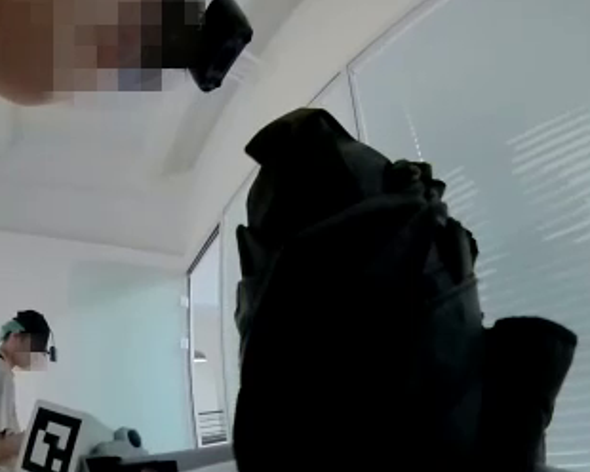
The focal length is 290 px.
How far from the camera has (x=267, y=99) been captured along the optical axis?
1.648 meters

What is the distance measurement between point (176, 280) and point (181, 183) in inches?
34.71

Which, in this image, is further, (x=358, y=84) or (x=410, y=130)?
(x=358, y=84)

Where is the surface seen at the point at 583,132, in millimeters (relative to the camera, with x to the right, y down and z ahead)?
(489, -236, 360)

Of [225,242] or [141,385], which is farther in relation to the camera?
[141,385]

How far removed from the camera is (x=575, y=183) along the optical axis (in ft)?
1.166

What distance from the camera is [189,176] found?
8.887 feet

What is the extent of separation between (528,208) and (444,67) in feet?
1.638

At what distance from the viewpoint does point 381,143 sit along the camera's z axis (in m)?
0.843

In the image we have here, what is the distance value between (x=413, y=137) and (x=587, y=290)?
57.3 centimetres

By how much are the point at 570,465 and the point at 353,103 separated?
1191 mm

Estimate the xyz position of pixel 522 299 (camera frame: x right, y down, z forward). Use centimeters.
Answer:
(39.2, 9.6, 39.0)

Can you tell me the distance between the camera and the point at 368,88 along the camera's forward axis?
979 mm

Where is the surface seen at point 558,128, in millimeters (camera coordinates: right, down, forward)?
(468, -247, 404)

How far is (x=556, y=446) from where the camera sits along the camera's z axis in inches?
9.84

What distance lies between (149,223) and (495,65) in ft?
8.689

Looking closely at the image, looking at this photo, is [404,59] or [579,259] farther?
[404,59]

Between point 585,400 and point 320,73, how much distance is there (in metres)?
1.453

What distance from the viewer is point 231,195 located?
5.820ft

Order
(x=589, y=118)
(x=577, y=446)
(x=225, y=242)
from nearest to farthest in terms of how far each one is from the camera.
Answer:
(x=577, y=446), (x=589, y=118), (x=225, y=242)

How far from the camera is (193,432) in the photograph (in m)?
2.023

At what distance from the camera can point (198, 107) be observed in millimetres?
2311

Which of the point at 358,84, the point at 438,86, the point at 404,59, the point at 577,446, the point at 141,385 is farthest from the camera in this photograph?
the point at 141,385
